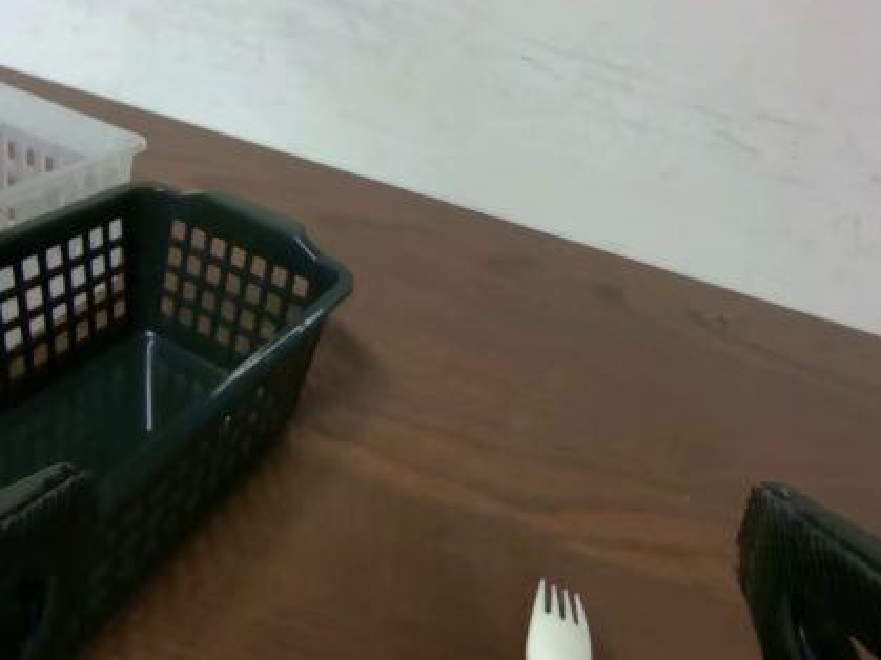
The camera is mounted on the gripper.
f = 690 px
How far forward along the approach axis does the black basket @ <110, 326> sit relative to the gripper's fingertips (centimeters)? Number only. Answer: 24
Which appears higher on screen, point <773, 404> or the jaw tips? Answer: Point <773, 404>
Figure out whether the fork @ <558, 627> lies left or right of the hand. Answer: right
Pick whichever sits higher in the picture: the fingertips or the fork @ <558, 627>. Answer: The fingertips
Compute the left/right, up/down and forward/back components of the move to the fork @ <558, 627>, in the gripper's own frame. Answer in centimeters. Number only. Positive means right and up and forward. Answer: (6, -17, 12)
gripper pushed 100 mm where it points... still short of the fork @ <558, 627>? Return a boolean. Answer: True
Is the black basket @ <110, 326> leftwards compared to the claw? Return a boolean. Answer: True
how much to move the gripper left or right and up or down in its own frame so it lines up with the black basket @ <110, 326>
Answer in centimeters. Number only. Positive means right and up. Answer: (-16, -10)
